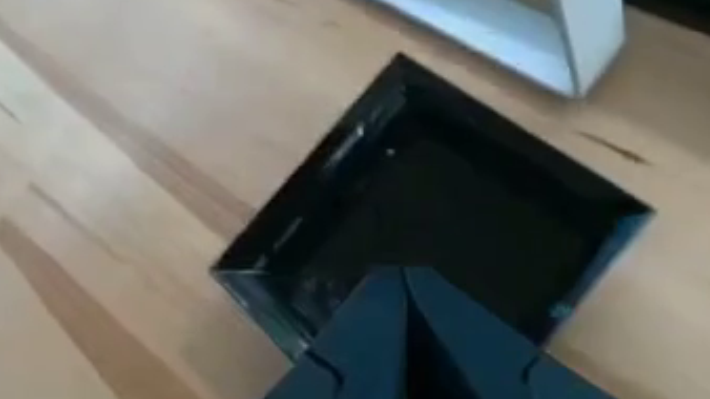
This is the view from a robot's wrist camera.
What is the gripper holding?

Nothing visible

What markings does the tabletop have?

It has light wood grain with darker brown streaks.

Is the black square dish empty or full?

It looks empty, with just a few shiny spots on its surface.

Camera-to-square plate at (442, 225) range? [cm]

14.6

